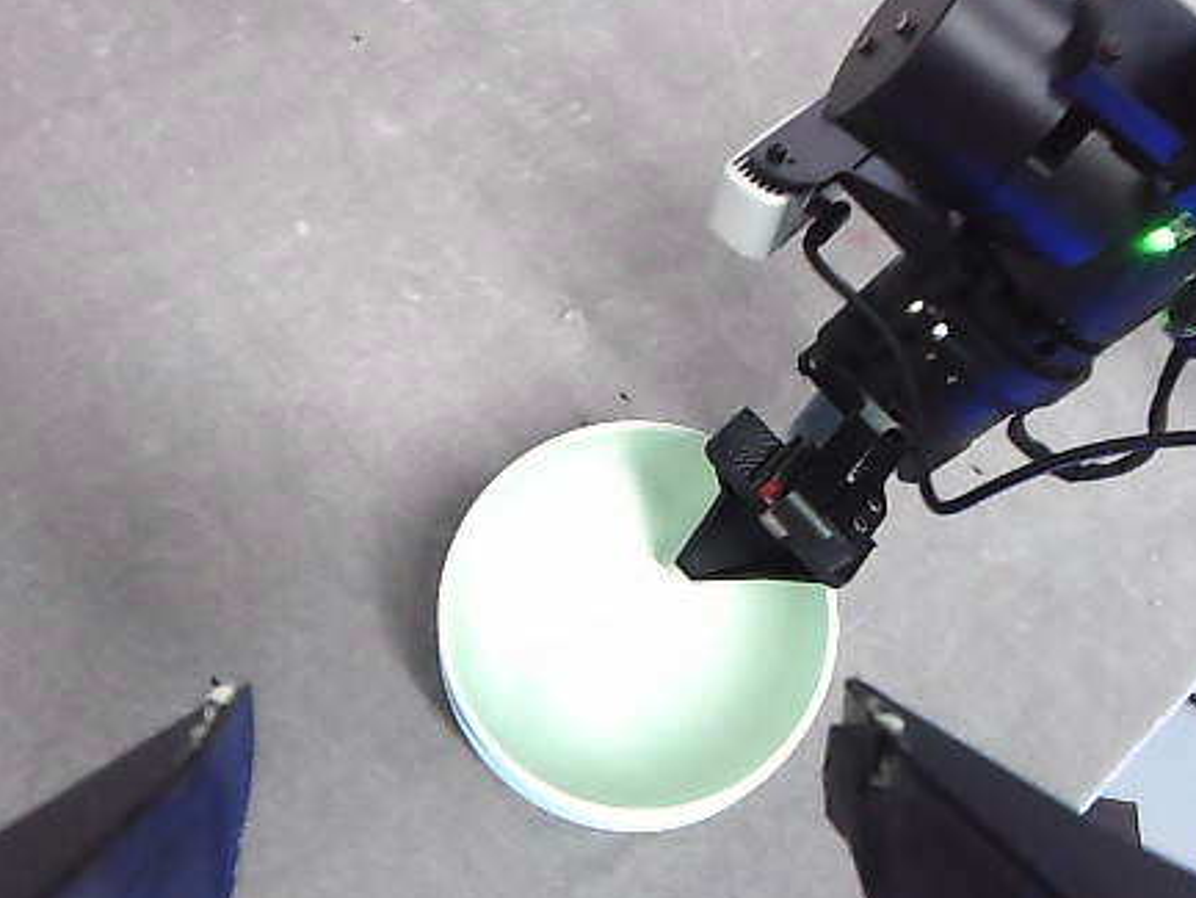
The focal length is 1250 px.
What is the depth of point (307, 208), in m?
0.601
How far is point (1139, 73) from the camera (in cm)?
30.9
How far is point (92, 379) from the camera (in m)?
0.542
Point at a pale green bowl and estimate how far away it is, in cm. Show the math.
Position in the image: (625, 692)
Edges: (495, 481), (752, 788)
Size in the image = √((752 - 495)² + (788 - 481)²) = 400 px
Real size ≈ 14.9 cm
Depth = focal length × real size / size in the image = 1250 × 14.9 / 400 = 46.6 cm
